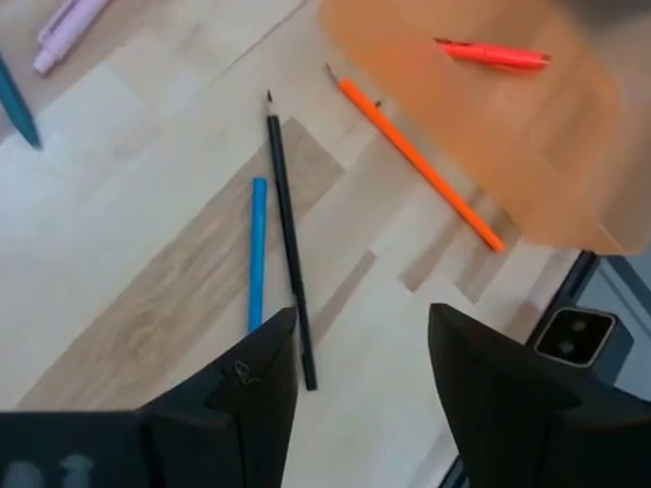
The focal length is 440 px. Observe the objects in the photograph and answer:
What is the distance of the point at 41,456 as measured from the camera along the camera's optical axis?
36mm

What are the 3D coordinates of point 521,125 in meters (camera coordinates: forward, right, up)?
(0.330, 0.147, 0.089)

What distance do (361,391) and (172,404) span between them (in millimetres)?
225

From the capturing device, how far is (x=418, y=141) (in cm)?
29.5

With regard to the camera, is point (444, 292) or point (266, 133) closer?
point (266, 133)

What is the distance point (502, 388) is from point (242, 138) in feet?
0.692

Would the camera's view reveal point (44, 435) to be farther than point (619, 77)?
No

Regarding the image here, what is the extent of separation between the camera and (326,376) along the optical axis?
0.261 meters

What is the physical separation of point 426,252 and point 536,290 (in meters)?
0.102

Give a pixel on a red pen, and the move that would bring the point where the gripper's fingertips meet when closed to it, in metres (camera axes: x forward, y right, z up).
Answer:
(495, 54), offset (0.199, 0.111, 0.153)

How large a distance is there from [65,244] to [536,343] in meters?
0.302

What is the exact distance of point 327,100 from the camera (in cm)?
27.0

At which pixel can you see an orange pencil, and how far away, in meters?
[418, 161], 0.288 meters

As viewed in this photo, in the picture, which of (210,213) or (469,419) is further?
(210,213)

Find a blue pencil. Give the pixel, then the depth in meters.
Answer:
(257, 254), 0.244 meters

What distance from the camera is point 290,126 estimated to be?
0.855 feet

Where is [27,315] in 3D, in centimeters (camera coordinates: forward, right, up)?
(20.5, -14.1, -3.4)

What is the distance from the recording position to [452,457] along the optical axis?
293mm

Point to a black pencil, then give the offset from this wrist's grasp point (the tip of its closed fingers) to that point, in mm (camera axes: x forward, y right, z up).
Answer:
[292, 256], offset (143, -28, 13)

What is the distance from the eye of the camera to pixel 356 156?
27.6 cm

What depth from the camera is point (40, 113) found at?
0.692 ft
